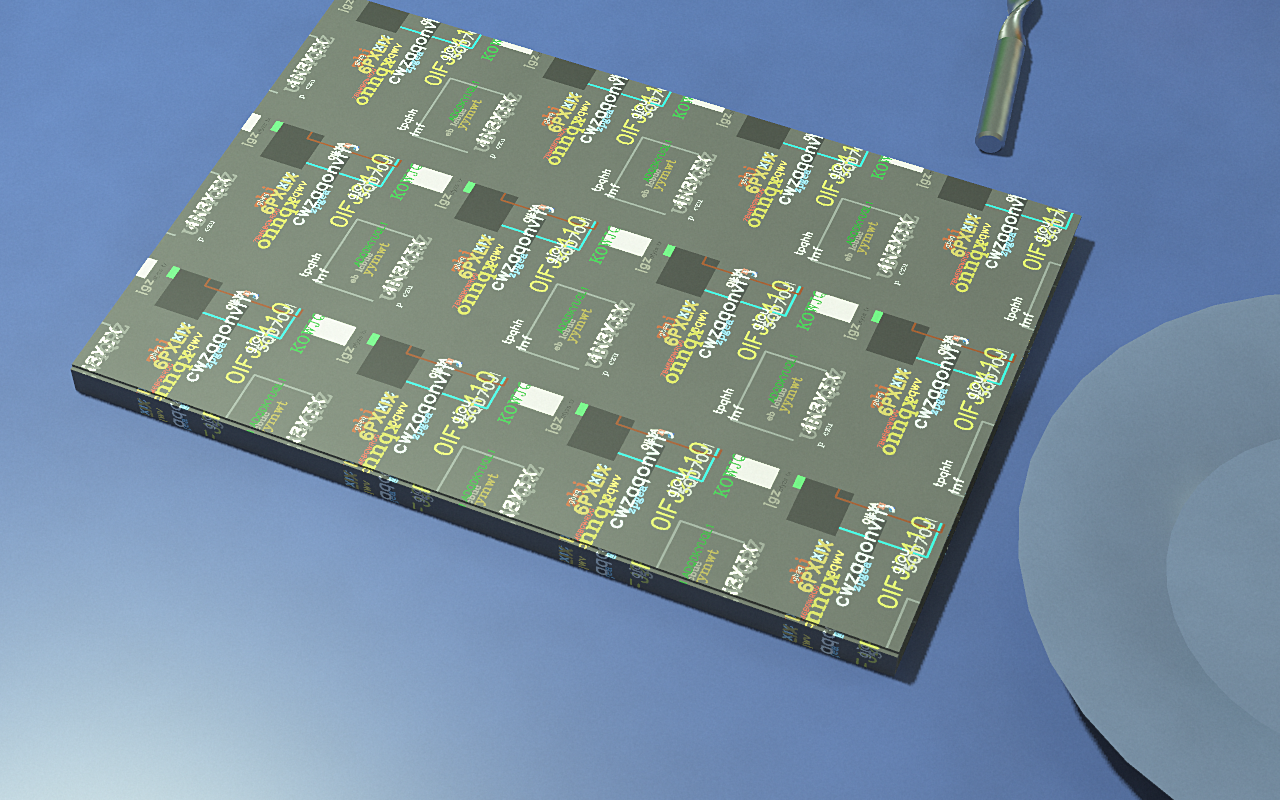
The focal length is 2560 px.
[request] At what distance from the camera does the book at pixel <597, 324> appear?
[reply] 69.1 centimetres.
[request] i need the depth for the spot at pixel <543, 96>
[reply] 74.5 centimetres.
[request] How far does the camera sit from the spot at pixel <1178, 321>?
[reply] 68.5 centimetres.
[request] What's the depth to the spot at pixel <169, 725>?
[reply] 62.3 centimetres.
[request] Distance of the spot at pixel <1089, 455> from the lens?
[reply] 66.0 centimetres.
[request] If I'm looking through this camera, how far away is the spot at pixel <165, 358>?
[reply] 68.2 centimetres.
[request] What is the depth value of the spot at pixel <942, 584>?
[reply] 65.2 centimetres.
